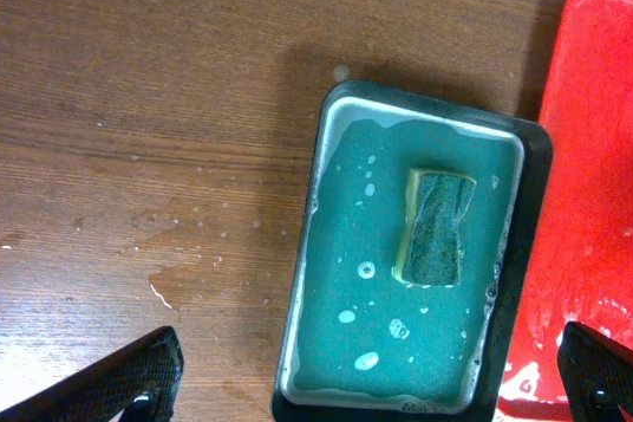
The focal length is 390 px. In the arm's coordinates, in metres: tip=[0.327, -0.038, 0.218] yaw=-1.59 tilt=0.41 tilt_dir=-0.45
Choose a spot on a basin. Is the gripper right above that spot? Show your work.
Basin: pixel (348, 268)
Going straight down, the gripper lands at: (324, 227)
Offset right in the picture ≈ 0.020 m
Offset up in the picture ≈ -0.035 m
Picture right, in the arm's axes = (cos(yaw), sin(yaw)) = (cos(-1.59), sin(-1.59)) = (-0.019, -1.000)
Picture up, in the arm's axes = (-sin(yaw), cos(yaw)) = (1.000, -0.019)
Move = offset right · picture right + offset up · picture up = 0.020 · (-0.019, -1.000) + (-0.035) · (1.000, -0.019) = (-0.035, -0.019) m
Target = tip + move = (0.327, -0.038) + (-0.035, -0.019) = (0.292, -0.057) m
Length of the move = √((-0.035)² + (-0.019)²) = 0.040 m
Lined up (within 0.02 m)? 0.040 ≥ 0.02, so no
